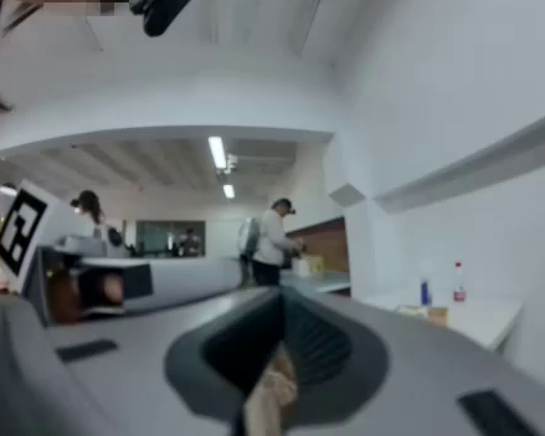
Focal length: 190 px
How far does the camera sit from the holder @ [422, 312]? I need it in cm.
~59.1 centimeters
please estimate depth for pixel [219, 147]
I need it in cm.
~290.0 centimeters
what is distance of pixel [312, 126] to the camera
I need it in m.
~1.468 meters
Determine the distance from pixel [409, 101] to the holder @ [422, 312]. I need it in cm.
~115.9 centimeters
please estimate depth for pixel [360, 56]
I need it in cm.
~119.7 centimeters
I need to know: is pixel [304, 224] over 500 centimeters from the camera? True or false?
False
